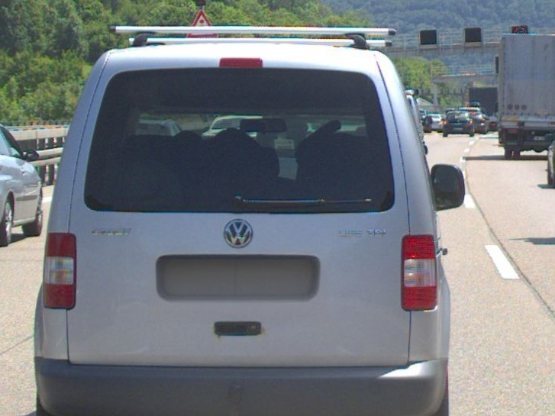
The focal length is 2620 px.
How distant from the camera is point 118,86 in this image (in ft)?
33.8

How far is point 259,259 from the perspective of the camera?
10135 millimetres

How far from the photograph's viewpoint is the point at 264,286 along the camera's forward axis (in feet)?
33.6

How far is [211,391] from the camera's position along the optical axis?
1009cm

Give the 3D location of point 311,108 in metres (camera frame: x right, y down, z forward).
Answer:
(0.16, -0.46, 12.27)

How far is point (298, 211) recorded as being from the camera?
10861 millimetres

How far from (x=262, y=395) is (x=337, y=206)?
79 centimetres

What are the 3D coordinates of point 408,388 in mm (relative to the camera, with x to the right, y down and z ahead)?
(512, 704, 10289)

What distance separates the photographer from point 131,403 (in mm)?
10187

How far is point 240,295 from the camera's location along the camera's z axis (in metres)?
10.1

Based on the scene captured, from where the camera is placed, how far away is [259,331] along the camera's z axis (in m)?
10.2

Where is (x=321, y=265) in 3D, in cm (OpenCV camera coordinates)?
(17, 22, 1021)

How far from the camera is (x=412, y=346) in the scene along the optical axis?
10.2 metres

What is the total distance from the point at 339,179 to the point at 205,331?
31.5 inches
